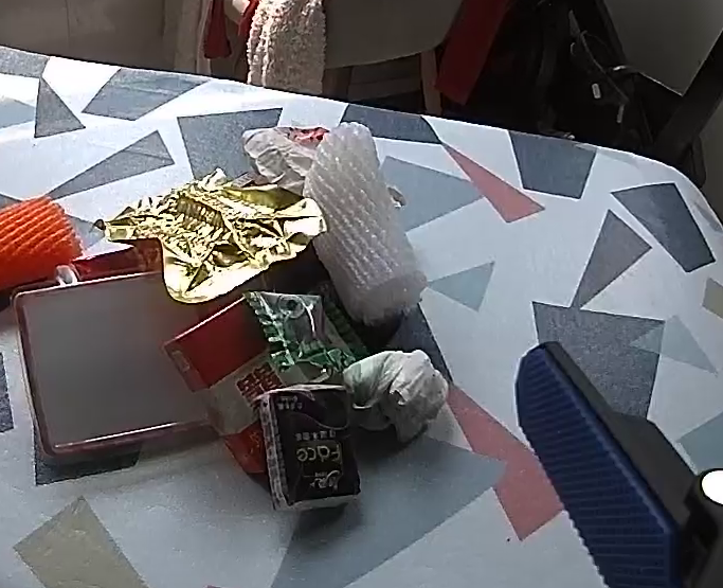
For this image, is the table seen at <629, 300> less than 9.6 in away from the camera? No.
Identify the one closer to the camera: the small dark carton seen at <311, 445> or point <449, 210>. small dark carton seen at <311, 445>
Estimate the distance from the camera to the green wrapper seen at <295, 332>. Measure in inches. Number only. 14.6
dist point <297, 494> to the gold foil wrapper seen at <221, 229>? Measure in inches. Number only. 6.7
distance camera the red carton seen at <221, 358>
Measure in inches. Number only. 13.8
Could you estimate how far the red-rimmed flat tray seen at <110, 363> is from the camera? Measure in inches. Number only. 14.0
